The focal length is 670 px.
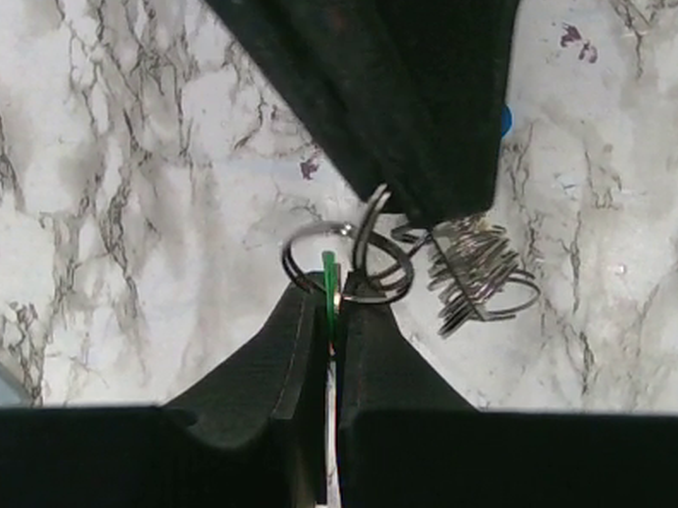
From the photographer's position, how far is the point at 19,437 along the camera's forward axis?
0.04 m

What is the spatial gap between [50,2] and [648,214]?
30.7cm

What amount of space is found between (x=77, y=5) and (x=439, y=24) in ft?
0.98

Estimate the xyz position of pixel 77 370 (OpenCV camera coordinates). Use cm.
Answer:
(-13.6, 6.0, 36.2)

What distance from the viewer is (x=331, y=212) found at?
0.33 meters

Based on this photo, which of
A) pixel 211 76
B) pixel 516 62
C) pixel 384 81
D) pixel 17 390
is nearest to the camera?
pixel 384 81

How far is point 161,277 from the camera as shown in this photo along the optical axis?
34.6 centimetres

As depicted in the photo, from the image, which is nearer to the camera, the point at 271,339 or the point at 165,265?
the point at 271,339

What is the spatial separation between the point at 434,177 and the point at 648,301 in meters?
0.26

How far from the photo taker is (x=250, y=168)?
329 mm

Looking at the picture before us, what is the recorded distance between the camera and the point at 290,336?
0.356 feet

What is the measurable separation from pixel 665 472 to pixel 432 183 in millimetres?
60

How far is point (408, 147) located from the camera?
83 mm

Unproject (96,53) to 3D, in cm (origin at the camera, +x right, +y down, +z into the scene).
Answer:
(-12.0, -9.9, 33.1)

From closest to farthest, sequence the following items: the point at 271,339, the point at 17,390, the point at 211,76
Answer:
the point at 271,339
the point at 211,76
the point at 17,390

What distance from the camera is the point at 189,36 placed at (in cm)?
32.2

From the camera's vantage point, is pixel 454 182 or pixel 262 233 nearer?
pixel 454 182

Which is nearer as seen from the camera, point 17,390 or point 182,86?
point 182,86

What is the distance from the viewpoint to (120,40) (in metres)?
0.33

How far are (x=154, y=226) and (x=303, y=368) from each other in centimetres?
26.4

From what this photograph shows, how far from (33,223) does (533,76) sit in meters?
0.26

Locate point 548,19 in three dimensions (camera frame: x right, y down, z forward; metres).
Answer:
(0.096, -0.107, 0.296)

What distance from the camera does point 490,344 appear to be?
32.5cm
